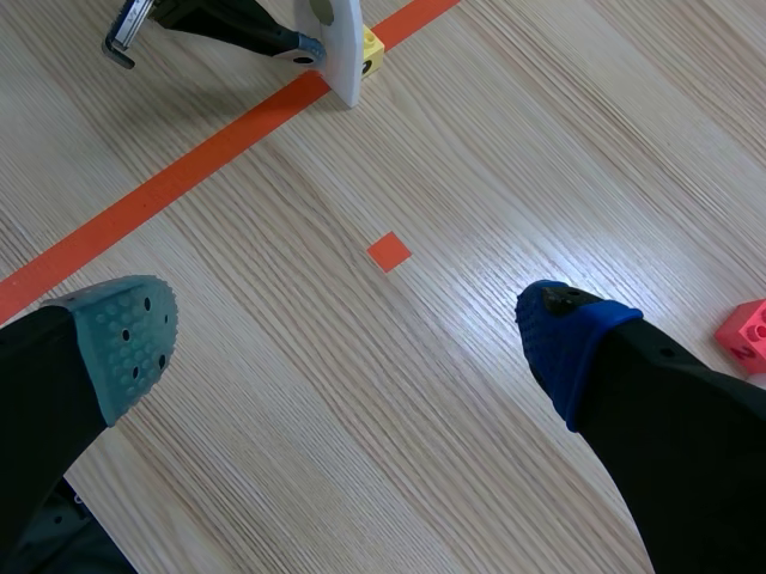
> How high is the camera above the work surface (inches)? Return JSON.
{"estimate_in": 10.4}
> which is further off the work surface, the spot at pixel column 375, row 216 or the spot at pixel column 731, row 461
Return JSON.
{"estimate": "spot at pixel column 731, row 461"}
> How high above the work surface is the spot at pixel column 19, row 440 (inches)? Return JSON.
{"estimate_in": 7.2}
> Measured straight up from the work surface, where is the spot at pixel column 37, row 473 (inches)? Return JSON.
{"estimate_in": 7.0}
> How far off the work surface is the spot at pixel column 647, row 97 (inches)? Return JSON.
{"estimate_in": 0.0}
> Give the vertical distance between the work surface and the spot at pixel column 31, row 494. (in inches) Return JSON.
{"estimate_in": 7.0}
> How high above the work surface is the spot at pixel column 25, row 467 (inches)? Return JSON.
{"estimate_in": 7.1}
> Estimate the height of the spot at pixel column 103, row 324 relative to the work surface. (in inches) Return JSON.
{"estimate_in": 6.7}
